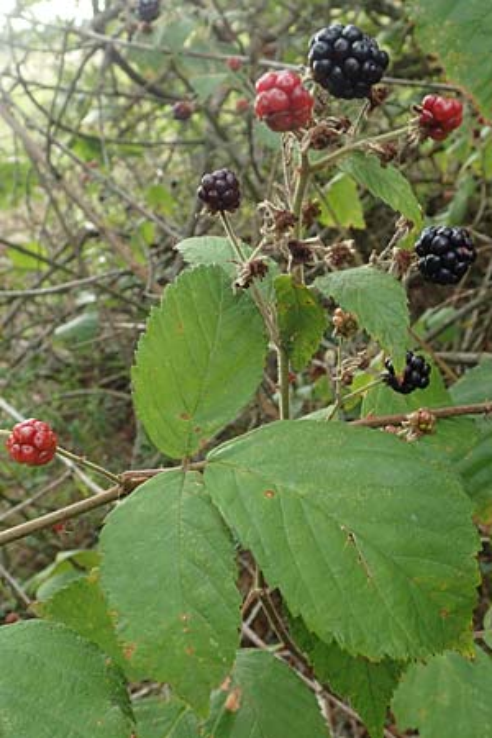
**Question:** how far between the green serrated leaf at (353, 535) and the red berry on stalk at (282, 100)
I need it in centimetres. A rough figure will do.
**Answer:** 9

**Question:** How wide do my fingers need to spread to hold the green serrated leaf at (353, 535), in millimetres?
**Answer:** 42

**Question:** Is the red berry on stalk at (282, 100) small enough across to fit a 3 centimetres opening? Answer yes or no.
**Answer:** yes

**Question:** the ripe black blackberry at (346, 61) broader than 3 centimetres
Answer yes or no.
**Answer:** no

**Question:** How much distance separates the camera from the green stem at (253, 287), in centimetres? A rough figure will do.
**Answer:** 30

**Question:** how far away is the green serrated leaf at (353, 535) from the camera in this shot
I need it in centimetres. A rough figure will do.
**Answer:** 27

